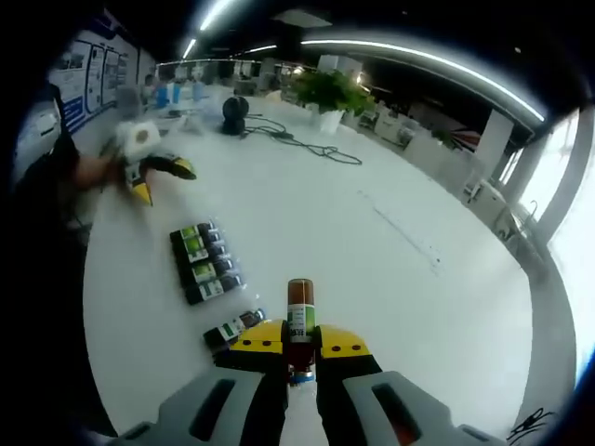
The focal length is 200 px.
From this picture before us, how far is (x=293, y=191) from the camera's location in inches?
15.79

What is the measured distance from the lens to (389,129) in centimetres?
333.5

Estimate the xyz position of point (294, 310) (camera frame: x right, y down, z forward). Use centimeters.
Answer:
(-0.7, 4.7, 10.6)

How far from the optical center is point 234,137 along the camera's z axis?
1.905ft

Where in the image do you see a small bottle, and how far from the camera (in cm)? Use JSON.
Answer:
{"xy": [298, 316], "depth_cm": 10.4}

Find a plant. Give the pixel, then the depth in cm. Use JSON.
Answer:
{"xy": [331, 93], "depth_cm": 68.2}

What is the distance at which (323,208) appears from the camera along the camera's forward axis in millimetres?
380

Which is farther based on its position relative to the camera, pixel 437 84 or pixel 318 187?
pixel 437 84

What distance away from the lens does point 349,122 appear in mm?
3787

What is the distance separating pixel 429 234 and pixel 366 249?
21.7 centimetres

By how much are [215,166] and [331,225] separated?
1.003ft

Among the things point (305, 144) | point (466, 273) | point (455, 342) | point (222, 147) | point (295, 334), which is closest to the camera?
point (295, 334)

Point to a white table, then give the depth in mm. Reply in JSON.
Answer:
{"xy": [372, 270], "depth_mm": 289}

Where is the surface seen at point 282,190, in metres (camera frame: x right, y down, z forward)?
(-0.050, -0.077, 0.394)

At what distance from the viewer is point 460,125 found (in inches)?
111.34

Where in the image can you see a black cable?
(297,140)

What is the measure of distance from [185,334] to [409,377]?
0.266 metres

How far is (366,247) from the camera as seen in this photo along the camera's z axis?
1.069 ft

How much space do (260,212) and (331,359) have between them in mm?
287

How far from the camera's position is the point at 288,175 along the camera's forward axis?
451 millimetres

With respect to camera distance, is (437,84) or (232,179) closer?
(232,179)
